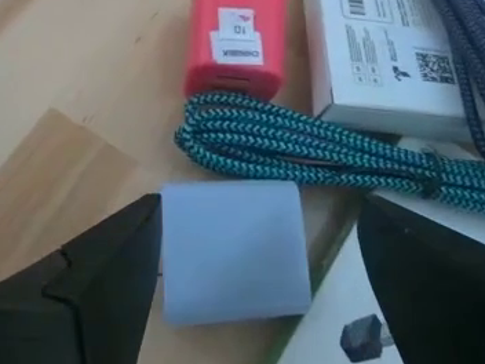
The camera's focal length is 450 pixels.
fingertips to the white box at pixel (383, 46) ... 3.4 inches
